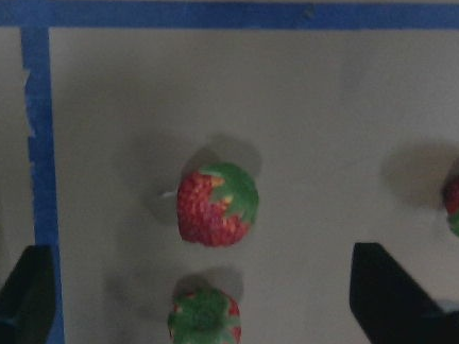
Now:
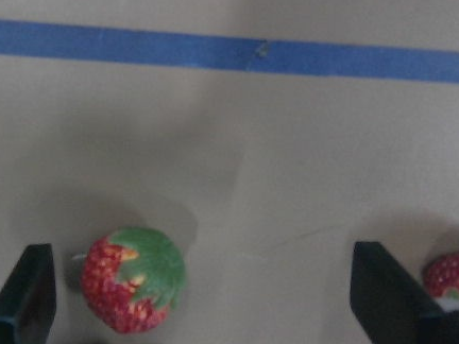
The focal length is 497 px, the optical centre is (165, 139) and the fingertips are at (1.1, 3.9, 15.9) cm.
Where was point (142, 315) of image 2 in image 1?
[233, 228]
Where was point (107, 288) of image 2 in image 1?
[204, 208]
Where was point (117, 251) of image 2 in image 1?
[207, 179]
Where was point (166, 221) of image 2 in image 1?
[237, 158]
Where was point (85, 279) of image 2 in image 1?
[183, 205]
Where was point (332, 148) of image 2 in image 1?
[365, 90]
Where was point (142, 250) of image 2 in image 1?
[227, 177]
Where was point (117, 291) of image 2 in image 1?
[212, 210]
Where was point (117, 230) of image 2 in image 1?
[203, 166]
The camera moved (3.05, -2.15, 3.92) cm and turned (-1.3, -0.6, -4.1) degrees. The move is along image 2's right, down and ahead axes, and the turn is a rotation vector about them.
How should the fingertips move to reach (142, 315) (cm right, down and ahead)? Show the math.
Same point in image 1: (233, 228)
Lens distortion: small
Corrected for the turn = (233, 228) rotated by (1.3, 0.6, 4.1) degrees = (232, 221)
Parallax in y = 221 − 315 = -94 px
Pixels from centre = 221 − 139 = 82 px
Depth = (focal length × move down − pixels from centre × move ahead) / parallax = (497 × (-2.15) − 82 × 3.92) / (-94) = (-1068.55 − 321.44) / (-94) = -1389.99 / (-94) = 14.8 cm
Right of the camera = (x − centre x) × depth / focal length = (142 − 165) × 14.8 / 497 = -0.7 cm
Down from the camera = (y − centre y) × depth / focal length = (315 − 139) × 14.8 / 497 = 5.2 cm
Offset = (right, down, depth) − fingertips = (-0.7, 5.2, 14.8) − (1.1, 3.9, 15.9) = (-1.8, 1.3, -1.1) cm
Between the fingers? maybe
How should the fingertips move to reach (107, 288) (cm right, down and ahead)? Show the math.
Same point in image 1: (204, 208)
Lens distortion: small
Corrected for the turn = (204, 208) rotated by (1.3, 0.6, 4.1) degrees = (204, 199)
Parallax in x = 204 − 107 = 97 px
Pixels from centre = 204 − 165 = 39 px
Depth = (focal length × move right − pixels from centre × move ahead) / parallax = (497 × 3.05 − 39 × 3.92) / 97 = (1515.85 − 152.88) / 97 = 1362.97 / 97 = 14.1 cm
Right of the camera = (x − centre x) × depth / focal length = (107 − 165) × 14.1 / 497 = -1.6 cm
Down from the camera = (y − centre y) × depth / focal length = (288 − 139) × 14.1 / 497 = 4.2 cm
Offset = (right, down, depth) − fingertips = (-1.6, 4.2, 14.1) − (1.1, 3.9, 15.9) = (-2.7, 0.3, -1.8) cm
Between the fingers? maybe
